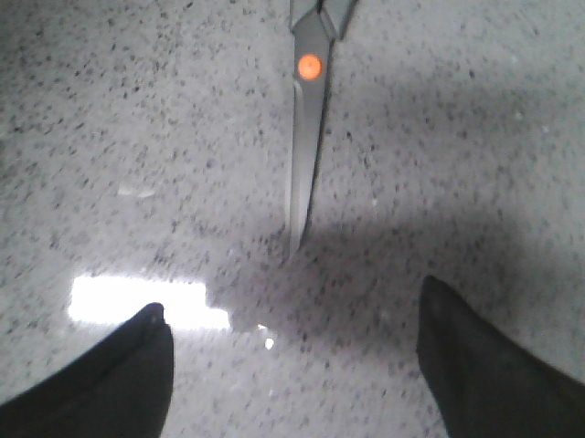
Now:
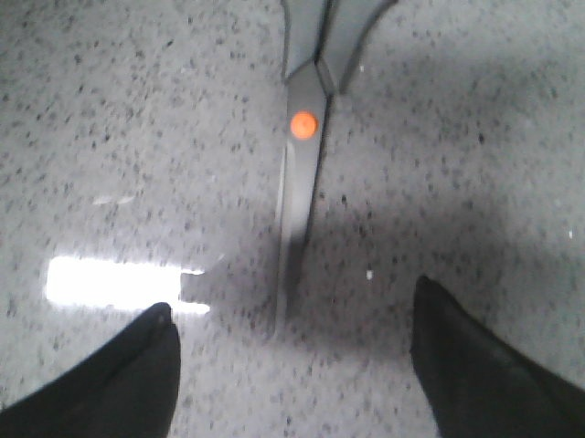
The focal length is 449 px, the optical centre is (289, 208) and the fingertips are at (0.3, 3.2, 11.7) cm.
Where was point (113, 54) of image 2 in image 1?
[141, 16]
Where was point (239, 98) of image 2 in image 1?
[251, 49]
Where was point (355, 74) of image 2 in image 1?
[355, 17]
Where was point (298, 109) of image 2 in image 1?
[304, 51]
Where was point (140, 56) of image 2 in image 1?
[164, 16]
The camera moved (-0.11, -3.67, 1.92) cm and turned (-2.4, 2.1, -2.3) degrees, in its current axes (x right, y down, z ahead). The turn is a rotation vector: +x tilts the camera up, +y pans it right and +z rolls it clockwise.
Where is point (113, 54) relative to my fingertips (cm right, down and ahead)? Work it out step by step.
In image 1: (141, 16)
Lens distortion: small
Corrected for the turn = (141, 16) rotated by (2.4, -2.1, 2.3) degrees = (128, -16)
Disparity in y = -16 - 54 = -70 px
Pixels from centre = -16 - 208 = -224 px
Depth = (focal length * move down - pixels from centre * move ahead) / disparity = (449 * (-3.67) - (-224) * 1.92) / (-70) = (-1647.83 - (-430.08)) / (-70) = -1217.75 / (-70) = 17.4 cm
Right of the camera = (x - centre x) * depth / focal length = (113 - 289) * 17.4 / 449 = -6.8 cm
Down from the camera = (y - centre y) * depth / focal length = (54 - 208) * 17.4 / 449 = -6.0 cm
Offset = (right, down, depth) - fingertips = (-6.8, -6.0, 17.4) - (0.3, 3.2, 11.7) = (-7.1, -9.2, 5.7) cm
Would the fingertips close on that exact spot? no
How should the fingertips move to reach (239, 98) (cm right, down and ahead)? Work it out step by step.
In image 1: (251, 49)
Lens distortion: small
Corrected for the turn = (251, 49) rotated by (2.4, -2.1, 2.3) degrees = (241, 25)
Disparity in y = 25 - 98 = -73 px
Pixels from centre = 25 - 208 = -183 px
Depth = (focal length * move down - pixels from centre * move ahead) / disparity = (449 * (-3.67) - (-183) * 1.92) / (-73) = (-1647.83 - (-351.36)) / (-73) = -1296.47 / (-73) = 17.8 cm
Right of the camera = (x - centre x) * depth / focal length = (239 - 289) * 17.8 / 449 = -2.0 cm
Down from the camera = (y - centre y) * depth / focal length = (98 - 208) * 17.8 / 449 = -4.4 cm
Offset = (right, down, depth) - fingertips = (-2.0, -4.4, 17.8) - (0.3, 3.2, 11.7) = (-2.3, -7.6, 6.1) cm
Would the fingertips close on that exact spot? no
